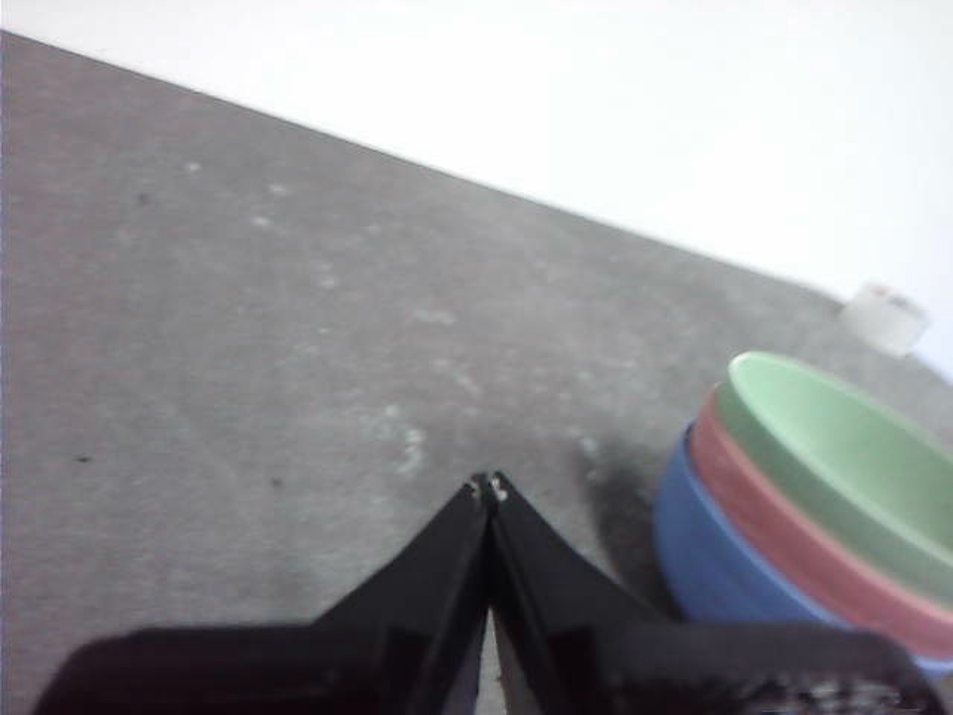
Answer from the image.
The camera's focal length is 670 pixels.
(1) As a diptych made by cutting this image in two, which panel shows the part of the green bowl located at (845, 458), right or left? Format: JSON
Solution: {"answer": "right"}
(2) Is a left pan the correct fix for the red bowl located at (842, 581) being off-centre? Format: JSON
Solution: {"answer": "no"}
